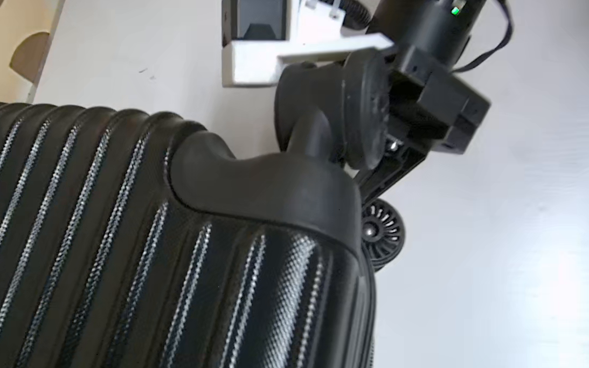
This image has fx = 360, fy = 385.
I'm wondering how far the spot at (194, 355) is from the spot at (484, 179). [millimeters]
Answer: 300 mm
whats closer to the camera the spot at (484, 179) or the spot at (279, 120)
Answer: the spot at (279, 120)
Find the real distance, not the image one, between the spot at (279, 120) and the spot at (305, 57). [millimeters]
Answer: 53 mm
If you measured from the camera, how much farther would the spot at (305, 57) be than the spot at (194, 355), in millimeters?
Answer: 100 mm
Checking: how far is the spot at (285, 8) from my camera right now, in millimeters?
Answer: 208 mm
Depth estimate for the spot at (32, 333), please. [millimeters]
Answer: 124 mm
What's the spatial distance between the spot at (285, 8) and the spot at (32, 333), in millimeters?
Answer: 193 mm
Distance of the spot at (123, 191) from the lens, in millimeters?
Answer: 141 mm
